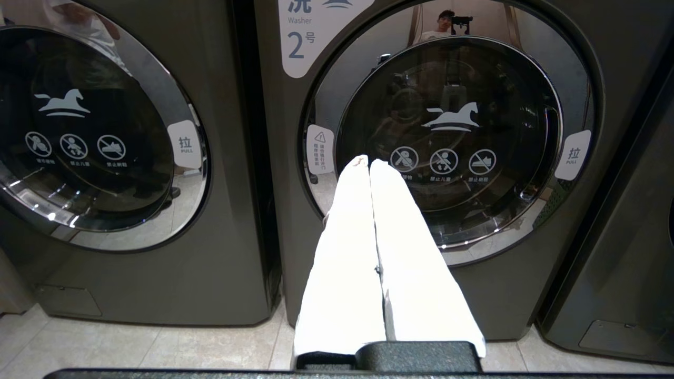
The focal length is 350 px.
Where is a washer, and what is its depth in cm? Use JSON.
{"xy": [139, 238], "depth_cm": 78.3}
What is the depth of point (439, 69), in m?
0.571
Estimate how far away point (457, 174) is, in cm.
66.9
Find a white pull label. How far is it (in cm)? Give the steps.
Position in the image: (576, 142)
Edge pixels: (565, 179), (580, 131)
Size in pixels = sqrt((580 - 565)**2 + (179 - 131)**2) = 50 px
Real size ~ 9.3 cm
Depth = focal length * real size / size in pixels = 350 * 9.3 / 50 = 65.1 cm
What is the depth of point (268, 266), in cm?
93.1
